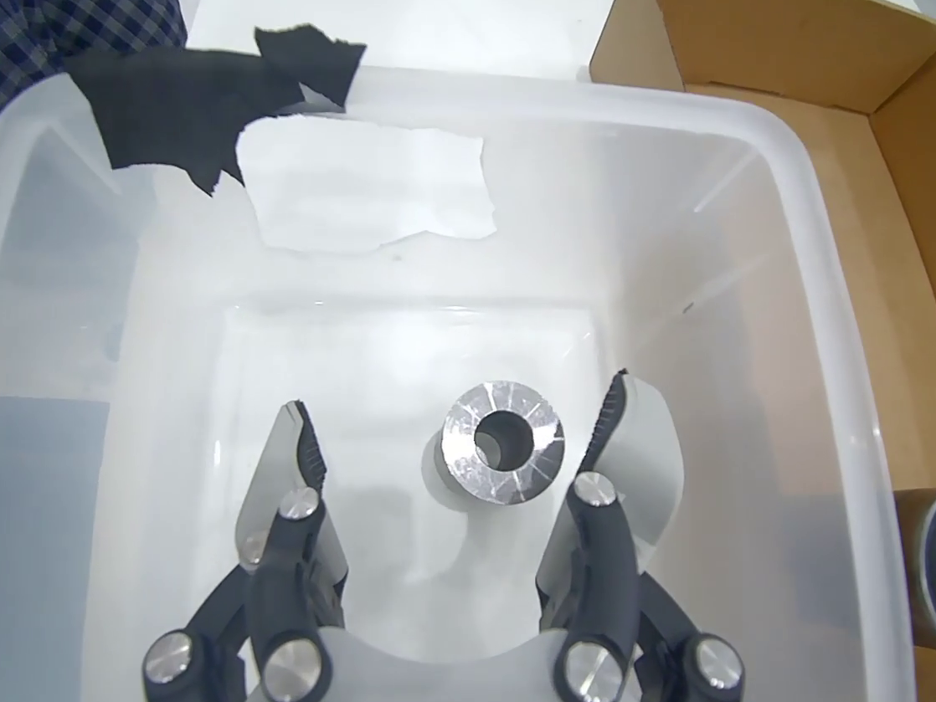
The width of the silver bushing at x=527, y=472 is 1.5 inches.
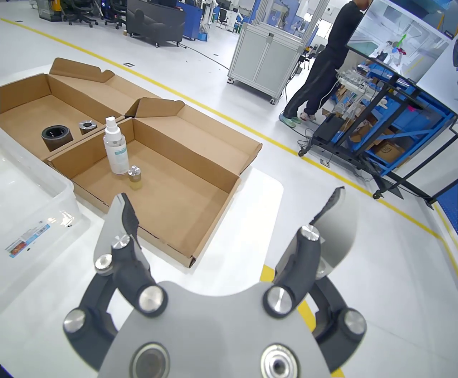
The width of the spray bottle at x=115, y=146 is 1.6 inches.
